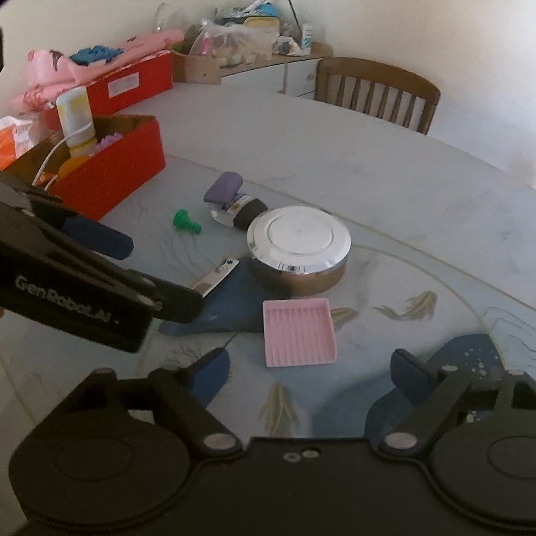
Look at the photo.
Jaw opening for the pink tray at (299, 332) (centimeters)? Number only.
4.3
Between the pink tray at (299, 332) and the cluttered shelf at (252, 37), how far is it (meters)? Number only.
0.837
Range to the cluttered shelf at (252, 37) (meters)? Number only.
0.628
